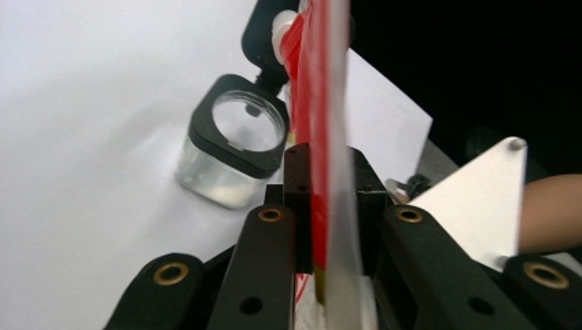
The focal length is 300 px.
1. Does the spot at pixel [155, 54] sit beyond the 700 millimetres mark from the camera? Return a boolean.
False
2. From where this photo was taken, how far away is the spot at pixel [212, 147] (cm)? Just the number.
20
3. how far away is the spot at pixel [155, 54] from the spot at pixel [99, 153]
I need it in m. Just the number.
0.13
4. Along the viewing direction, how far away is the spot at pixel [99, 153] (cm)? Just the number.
24
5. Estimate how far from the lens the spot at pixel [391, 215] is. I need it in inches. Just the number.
3
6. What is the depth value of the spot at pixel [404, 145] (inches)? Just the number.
17
